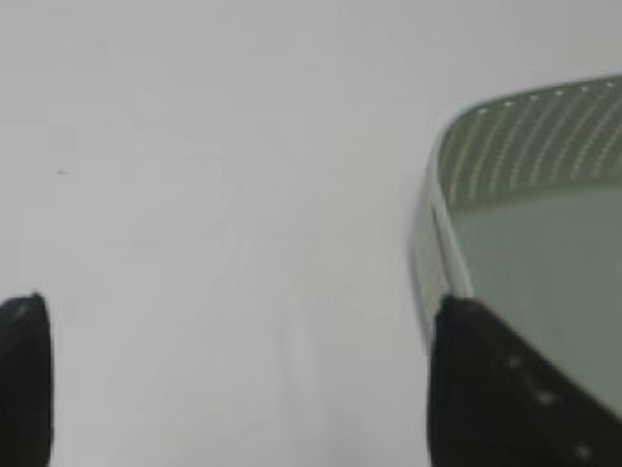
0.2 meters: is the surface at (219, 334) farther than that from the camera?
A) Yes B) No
A
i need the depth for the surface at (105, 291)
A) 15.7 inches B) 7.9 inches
A
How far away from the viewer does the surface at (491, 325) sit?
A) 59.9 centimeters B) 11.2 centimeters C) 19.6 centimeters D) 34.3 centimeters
B
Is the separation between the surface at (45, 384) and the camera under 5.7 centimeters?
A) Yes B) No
B
